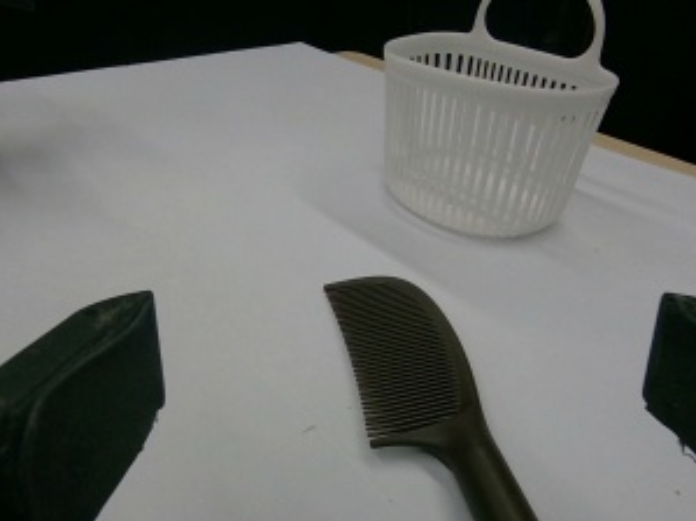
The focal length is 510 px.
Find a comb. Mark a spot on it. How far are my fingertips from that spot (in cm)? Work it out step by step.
Where the fingertips would meet: pixel (399, 308), depth ≈ 11.2 cm
Comb: pixel (415, 368), depth ≈ 21.7 cm
Ahead = object depth − fingertip depth = 21.7 − 11.2 = 10.5 cm
Right of the fingertips ≈ 1.5 cm
Down from the fingertips ≈ 3.2 cm
Distance = √(ahead² + right² + down²) = √(10.5² + 1.5² + 3.2²) = 11.1 cm
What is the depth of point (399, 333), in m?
0.235
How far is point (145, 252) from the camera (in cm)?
29.0
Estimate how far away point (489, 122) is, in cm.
26.8
